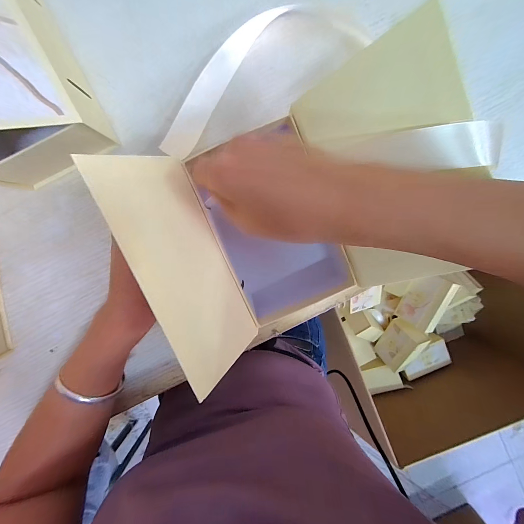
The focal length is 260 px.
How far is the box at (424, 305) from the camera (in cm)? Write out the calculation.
Edge pixels: (441, 276), (411, 326)
True span ≈ 17.3 cm
Span in the image = √((441 - 411)² + (326 - 276)²) = 58 px
Distance from the camera = focal length × true span / span in the image = 260 × 17.3 / 58 = 77.6 cm
